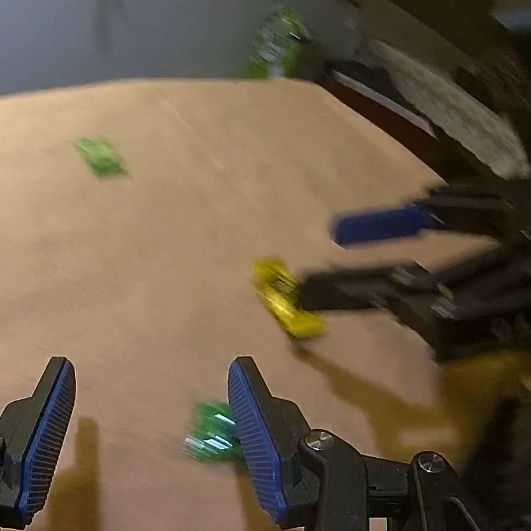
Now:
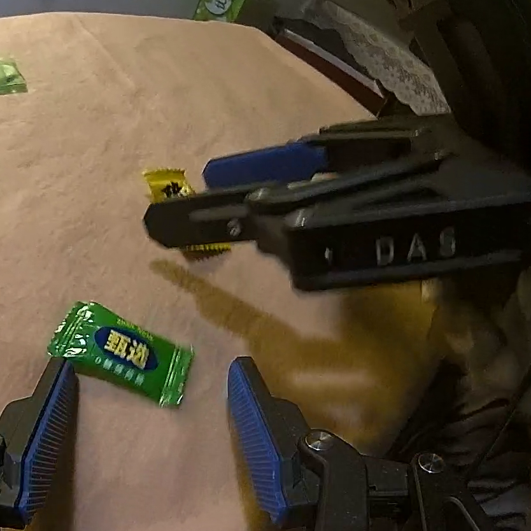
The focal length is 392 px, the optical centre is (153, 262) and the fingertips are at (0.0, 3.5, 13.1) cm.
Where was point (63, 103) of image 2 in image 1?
[162, 187]
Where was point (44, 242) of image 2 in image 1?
[173, 335]
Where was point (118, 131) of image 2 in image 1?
[217, 217]
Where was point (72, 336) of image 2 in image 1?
[212, 424]
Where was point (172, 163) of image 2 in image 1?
[270, 250]
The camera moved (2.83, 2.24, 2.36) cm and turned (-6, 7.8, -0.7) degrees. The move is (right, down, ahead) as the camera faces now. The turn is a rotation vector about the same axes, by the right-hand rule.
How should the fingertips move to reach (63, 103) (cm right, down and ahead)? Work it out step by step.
Match in image 1: (162, 187)
Lens distortion: too large to triangulate
Depth by eye ≈ 21.8 cm
Right of the camera ≈ -5.4 cm
Down from the camera ≈ -9.6 cm
From the fingertips = (right, down, depth) - fingertips = (-5.4, -9.6, 21.8) - (0.0, 3.5, 13.1) = (-5.4, -13.1, 8.7) cm
Would the fingertips close on that exact spot? no
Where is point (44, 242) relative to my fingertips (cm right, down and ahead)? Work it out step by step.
Match in image 1: (173, 335)
Lens distortion: small
With the camera's turn undone = (173, 335) rotated by (6, -7.8, 0.7) degrees = (119, 293)
Parallax in x = 119 - 44 = 75 px
Pixels from centre = 119 - 153 = -34 px
Depth = (focal length * move right - pixels from centre * move ahead) / parallax = (392 * 2.83 - (-34) * 2.36) / 75 = (1109.36 - (-80.24)) / 75 = 1189.6 / 75 = 15.9 cm
Right of the camera ≈ -4.6 cm
Down from the camera ≈ -0.9 cm
From the fingertips = (right, down, depth) - fingertips = (-4.6, -0.9, 15.9) - (0.0, 3.5, 13.1) = (-4.6, -4.4, 2.8) cm
Would the fingertips close on that exact spot? no
